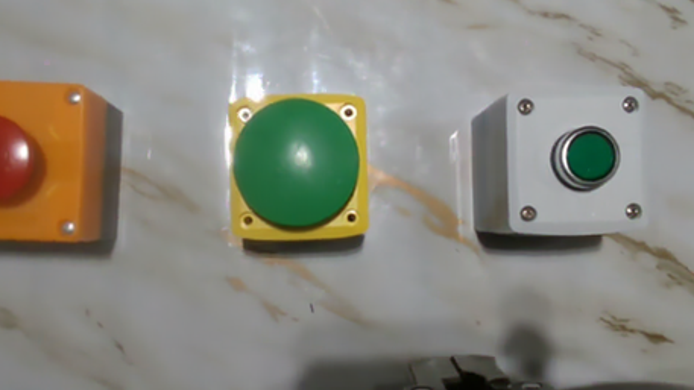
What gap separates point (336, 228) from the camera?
0.34 metres

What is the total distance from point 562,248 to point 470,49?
133 mm

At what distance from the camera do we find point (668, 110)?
425mm

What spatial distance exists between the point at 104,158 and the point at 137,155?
0.04 metres

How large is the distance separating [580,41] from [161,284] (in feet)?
0.95

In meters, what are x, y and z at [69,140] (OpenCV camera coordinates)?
(-0.138, -0.027, 0.342)

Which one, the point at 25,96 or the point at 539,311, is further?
the point at 539,311

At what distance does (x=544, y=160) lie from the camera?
1.127 feet

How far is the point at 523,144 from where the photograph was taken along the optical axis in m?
0.34

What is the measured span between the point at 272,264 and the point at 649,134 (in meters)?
0.24

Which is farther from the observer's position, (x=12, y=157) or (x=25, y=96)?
(x=25, y=96)

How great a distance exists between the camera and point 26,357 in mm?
396

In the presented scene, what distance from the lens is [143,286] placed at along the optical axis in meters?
0.40

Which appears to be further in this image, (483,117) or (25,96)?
(483,117)

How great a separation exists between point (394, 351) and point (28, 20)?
29.2 centimetres

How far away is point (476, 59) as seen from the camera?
16.55 inches

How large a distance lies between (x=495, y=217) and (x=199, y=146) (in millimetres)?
177

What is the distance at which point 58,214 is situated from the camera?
1.112ft

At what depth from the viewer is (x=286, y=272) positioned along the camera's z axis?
40.8cm

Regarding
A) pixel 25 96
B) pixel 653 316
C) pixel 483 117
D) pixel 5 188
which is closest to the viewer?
pixel 5 188

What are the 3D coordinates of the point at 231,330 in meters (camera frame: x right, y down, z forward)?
(-0.068, 0.080, 0.404)

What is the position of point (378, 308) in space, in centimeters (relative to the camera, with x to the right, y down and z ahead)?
(1.9, 6.8, 41.0)

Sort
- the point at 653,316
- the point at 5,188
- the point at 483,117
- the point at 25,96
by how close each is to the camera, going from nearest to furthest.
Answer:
the point at 5,188 → the point at 25,96 → the point at 483,117 → the point at 653,316
